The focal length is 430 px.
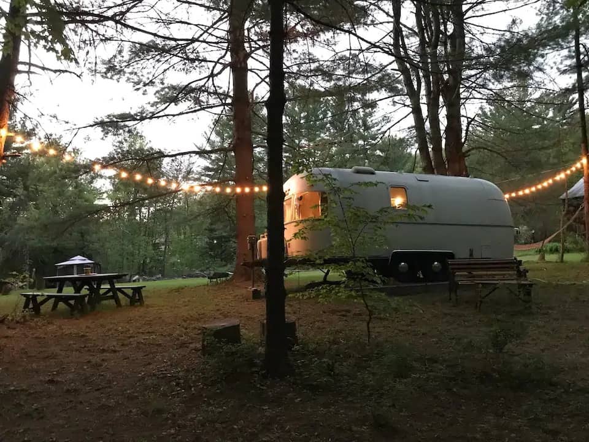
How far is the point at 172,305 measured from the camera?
339 inches

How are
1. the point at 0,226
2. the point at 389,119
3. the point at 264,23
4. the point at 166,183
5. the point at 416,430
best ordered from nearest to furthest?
the point at 416,430 < the point at 264,23 < the point at 166,183 < the point at 389,119 < the point at 0,226

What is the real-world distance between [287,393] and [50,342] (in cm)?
373

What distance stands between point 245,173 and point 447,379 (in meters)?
8.88

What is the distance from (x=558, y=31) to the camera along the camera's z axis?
405 inches

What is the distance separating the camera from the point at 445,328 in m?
5.68

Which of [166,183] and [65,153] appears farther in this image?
[166,183]

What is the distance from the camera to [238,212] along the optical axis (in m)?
11.9

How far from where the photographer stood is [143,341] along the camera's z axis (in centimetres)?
543

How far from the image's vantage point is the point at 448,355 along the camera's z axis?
430 centimetres

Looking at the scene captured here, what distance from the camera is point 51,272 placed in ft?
81.5

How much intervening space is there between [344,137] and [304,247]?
753 cm

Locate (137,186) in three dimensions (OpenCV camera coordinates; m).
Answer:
(-4.46, -0.97, 12.30)

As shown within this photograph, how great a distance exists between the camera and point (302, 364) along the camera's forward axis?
3910 mm

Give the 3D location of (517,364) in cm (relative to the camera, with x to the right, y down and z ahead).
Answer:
(197, 127, 384)

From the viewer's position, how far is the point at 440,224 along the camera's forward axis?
32.2ft

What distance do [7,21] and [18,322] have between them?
463cm

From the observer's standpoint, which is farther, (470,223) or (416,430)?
(470,223)

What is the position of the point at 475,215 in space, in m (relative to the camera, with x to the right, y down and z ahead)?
(4.28, -0.12, 10.27)

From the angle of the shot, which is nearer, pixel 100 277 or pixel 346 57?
pixel 346 57

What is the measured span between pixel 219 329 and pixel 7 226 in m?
25.4

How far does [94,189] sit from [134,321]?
18.5 m

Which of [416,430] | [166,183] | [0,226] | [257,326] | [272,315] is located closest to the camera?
[416,430]
